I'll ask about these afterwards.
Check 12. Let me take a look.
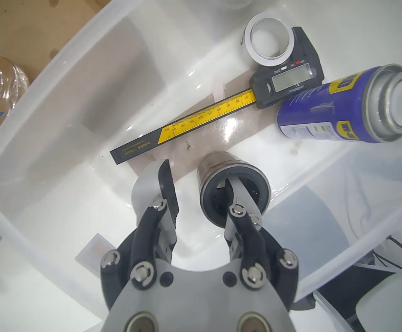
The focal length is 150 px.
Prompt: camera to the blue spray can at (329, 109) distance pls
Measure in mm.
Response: 96 millimetres

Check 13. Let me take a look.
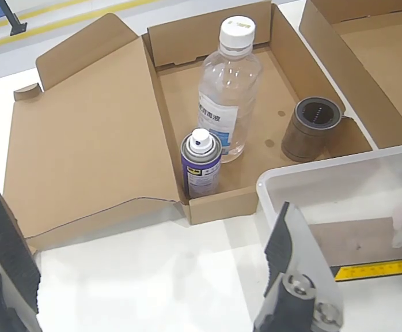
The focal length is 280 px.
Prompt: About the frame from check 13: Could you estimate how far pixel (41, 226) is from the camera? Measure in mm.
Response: 325 millimetres

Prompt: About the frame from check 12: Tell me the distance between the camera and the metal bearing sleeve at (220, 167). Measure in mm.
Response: 115 millimetres

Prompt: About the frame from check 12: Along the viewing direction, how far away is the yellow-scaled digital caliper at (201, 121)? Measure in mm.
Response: 154 millimetres

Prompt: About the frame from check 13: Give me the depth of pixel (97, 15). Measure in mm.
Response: 2103 millimetres

